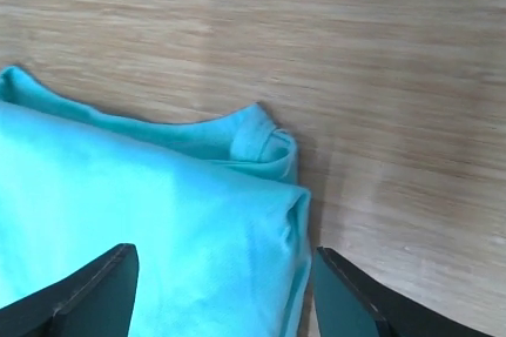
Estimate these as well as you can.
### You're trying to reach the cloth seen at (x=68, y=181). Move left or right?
left

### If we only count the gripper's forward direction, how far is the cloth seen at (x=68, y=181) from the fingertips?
8 centimetres

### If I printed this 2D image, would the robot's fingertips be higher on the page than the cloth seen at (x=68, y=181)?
no

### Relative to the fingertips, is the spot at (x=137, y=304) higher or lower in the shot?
lower

